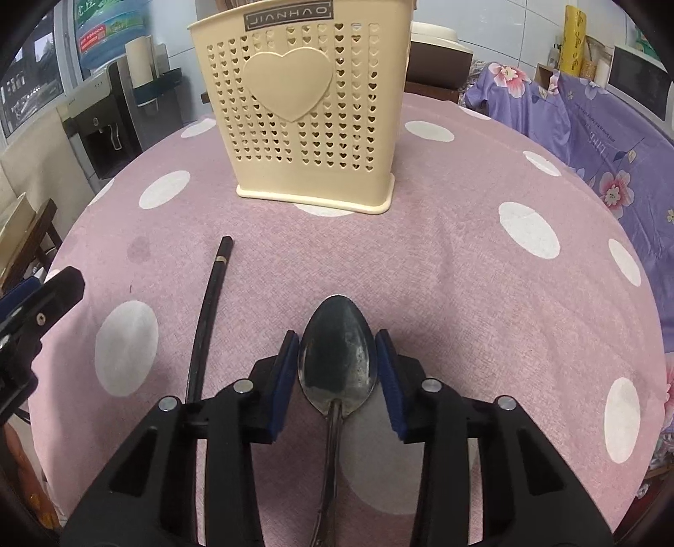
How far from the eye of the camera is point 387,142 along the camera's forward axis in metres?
0.146

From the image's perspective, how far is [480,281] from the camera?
0.151m

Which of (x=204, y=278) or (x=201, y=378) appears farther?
(x=204, y=278)

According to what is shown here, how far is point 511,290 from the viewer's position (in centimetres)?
14.5

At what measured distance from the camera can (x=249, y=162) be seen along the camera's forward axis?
0.183m

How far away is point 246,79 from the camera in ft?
0.401

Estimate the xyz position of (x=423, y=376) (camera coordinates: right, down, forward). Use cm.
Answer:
(3.2, 3.9, 8.7)

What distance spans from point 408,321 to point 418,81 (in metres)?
0.700

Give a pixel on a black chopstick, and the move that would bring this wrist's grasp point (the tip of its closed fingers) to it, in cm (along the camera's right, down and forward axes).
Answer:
(209, 312), offset (-7.6, -1.3, 0.9)

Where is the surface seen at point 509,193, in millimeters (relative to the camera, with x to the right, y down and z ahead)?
(178, -81, 213)

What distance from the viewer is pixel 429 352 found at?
124 mm

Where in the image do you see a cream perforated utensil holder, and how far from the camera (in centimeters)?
(303, 105), 13.3 centimeters

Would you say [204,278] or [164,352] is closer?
[164,352]

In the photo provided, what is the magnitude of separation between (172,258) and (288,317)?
111 mm

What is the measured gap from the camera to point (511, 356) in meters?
0.118

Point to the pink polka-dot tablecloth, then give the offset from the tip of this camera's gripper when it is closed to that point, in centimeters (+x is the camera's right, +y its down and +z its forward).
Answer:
(464, 261), offset (8.6, -4.4, 3.2)

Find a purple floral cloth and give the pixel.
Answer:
[590,114]

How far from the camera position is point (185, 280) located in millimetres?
158

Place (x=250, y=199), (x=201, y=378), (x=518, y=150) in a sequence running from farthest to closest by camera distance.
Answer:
1. (x=518, y=150)
2. (x=250, y=199)
3. (x=201, y=378)

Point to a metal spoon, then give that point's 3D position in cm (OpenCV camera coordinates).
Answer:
[337,358], at (0.1, 3.8, 11.1)

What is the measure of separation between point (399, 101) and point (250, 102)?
95mm

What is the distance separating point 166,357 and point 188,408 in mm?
75
